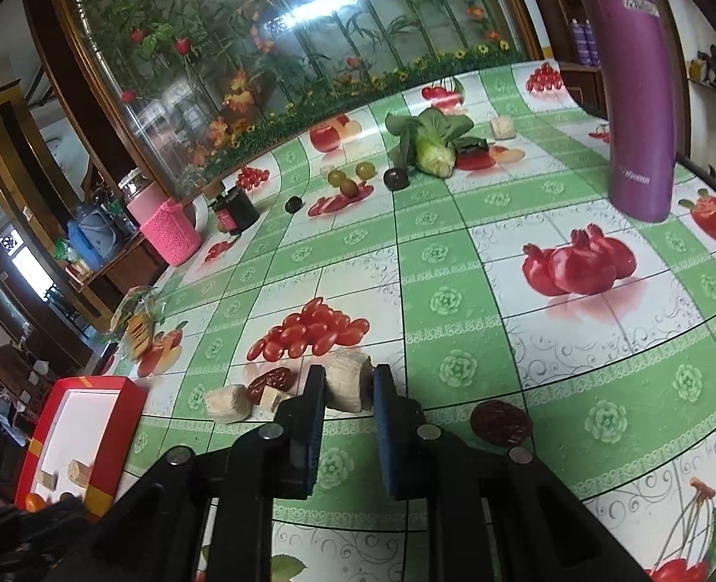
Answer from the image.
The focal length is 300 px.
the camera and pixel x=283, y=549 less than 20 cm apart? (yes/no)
Yes.
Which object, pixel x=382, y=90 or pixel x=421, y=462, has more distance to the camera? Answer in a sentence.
Pixel x=382, y=90 is the farther one.
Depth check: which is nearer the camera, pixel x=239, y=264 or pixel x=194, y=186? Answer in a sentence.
Pixel x=239, y=264 is nearer.
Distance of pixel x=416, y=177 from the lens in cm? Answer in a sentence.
It's about 33.3 cm away.
